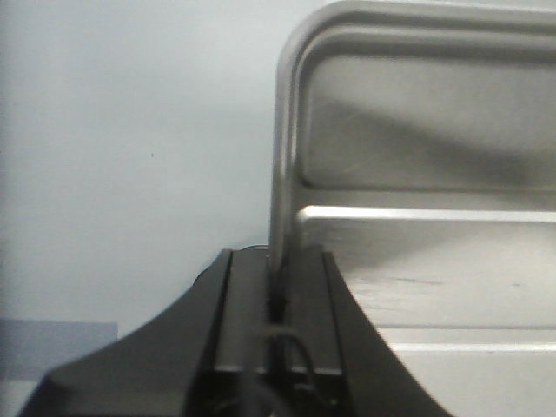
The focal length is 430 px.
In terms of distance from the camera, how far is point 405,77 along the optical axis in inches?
5.47

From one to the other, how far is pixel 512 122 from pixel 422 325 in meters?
0.083

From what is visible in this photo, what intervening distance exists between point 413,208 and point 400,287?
0.106ft

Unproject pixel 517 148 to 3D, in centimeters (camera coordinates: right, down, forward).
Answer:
(8.7, -1.4, 15.2)

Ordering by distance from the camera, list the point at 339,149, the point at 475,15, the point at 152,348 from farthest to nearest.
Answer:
the point at 339,149
the point at 475,15
the point at 152,348

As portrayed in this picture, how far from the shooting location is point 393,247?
0.157m

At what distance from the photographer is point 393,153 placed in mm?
150

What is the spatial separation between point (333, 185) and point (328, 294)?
0.210ft

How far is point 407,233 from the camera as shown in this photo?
0.156 metres

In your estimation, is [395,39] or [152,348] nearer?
[152,348]

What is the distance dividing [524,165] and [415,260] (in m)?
0.051

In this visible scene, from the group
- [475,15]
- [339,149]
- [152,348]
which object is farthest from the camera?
[339,149]

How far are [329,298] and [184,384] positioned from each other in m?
0.041

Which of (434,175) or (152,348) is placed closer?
(152,348)

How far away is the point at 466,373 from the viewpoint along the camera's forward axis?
17.6 cm

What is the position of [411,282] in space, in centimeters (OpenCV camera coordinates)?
(5.4, 3.5, 16.3)

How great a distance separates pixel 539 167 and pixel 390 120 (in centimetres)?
5.9

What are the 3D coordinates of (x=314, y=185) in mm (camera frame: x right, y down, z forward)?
(16, -1, 151)

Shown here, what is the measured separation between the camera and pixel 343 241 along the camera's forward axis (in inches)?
6.07

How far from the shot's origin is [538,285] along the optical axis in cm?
16.7

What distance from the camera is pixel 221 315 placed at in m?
0.088

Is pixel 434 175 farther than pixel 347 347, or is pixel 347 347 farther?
pixel 434 175

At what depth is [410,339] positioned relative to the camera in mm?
172
